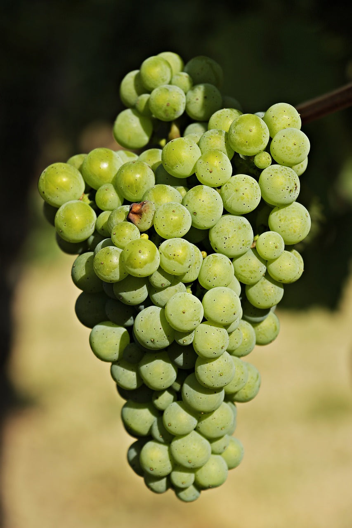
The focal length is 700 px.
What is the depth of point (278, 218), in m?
0.22
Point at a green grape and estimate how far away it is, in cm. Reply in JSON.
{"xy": [60, 184], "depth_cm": 22.7}
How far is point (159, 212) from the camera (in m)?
0.21
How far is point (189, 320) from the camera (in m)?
0.20
